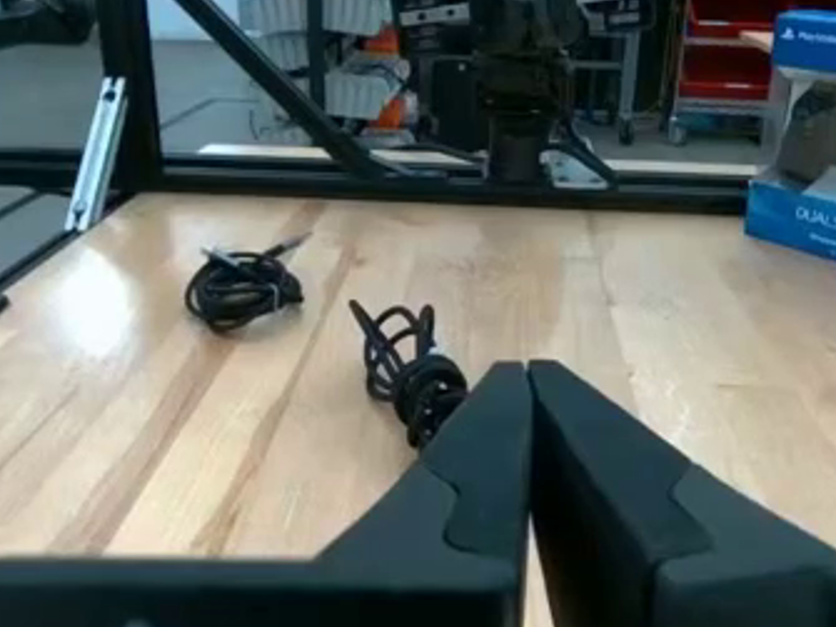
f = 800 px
Does reaching the black coil at (x=415, y=383) mean moving the hand left or right? Tell me briefly.

Should be left.

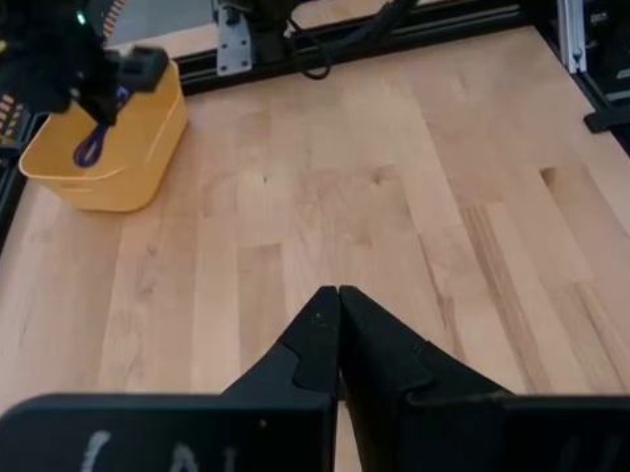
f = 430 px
Does reaching the yellow bin at (x=110, y=187) mean moving the hand left or right? Tell me briefly.

Should be left.

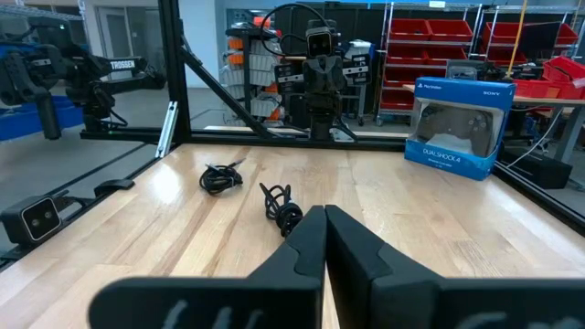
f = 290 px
Does reaching the black coil at (x=283, y=213) mean moving the hand left or right? Tell me briefly.

Should be left.

